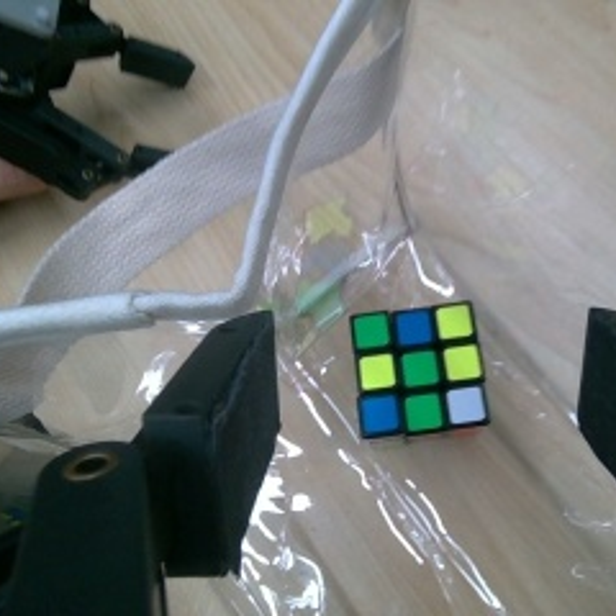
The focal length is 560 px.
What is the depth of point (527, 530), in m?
0.276
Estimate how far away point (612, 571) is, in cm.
26.9
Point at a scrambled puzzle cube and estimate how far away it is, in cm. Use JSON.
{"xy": [414, 345], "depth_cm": 25.0}
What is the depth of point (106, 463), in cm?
6.5
